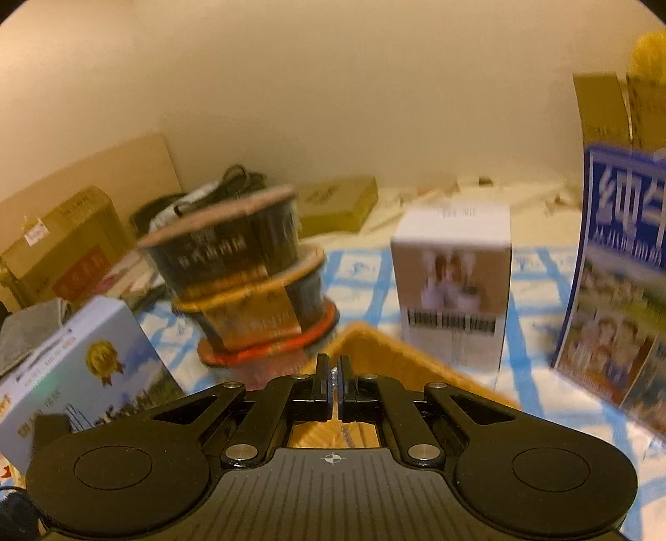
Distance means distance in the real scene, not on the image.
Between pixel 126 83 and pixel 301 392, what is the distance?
5.518 ft

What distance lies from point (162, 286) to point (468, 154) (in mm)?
1041

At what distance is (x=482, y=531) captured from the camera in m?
0.03

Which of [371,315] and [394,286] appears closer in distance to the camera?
[371,315]

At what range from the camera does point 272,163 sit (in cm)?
115.7

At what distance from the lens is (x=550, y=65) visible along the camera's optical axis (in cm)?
63.2

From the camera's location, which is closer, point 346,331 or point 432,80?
point 346,331

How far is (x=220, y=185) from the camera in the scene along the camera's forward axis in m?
1.09

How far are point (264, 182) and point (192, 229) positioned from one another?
94.8 cm

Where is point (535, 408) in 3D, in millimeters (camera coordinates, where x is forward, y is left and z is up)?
(287, -238, -142)

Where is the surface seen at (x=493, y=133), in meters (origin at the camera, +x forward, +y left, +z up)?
(0.862, -0.553, 0.523)

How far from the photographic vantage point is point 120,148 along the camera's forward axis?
991 millimetres

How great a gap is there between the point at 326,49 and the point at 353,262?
0.80 meters

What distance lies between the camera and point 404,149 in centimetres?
100.0

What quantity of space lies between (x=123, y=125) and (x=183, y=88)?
0.33 metres

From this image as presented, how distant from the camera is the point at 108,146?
980 millimetres

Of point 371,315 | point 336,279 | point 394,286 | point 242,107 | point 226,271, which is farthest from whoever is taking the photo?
point 242,107

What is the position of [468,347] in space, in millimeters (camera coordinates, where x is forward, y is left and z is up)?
(350, -168, -73)

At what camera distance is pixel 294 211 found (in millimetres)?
345

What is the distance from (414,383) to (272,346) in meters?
0.18

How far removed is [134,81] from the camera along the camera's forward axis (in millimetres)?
1029

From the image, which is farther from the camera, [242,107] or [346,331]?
[242,107]

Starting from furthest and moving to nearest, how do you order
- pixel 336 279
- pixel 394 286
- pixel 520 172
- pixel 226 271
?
pixel 520 172
pixel 336 279
pixel 394 286
pixel 226 271
